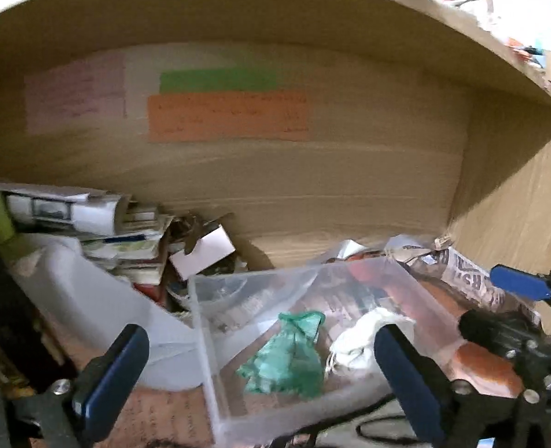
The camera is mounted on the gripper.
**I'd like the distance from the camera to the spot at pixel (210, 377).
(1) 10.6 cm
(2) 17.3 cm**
2

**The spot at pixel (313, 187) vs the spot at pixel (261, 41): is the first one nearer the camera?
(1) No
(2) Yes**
1

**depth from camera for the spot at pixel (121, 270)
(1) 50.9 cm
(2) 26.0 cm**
2

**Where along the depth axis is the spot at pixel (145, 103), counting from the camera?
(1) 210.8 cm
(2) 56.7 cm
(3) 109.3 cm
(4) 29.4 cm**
4

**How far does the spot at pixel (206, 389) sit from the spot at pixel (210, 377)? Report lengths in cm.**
1.1 cm

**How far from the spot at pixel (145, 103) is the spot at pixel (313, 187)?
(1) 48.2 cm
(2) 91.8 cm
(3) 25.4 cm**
3

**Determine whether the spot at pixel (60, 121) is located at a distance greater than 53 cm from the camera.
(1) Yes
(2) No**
2

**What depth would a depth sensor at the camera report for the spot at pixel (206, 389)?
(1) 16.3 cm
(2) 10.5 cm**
1

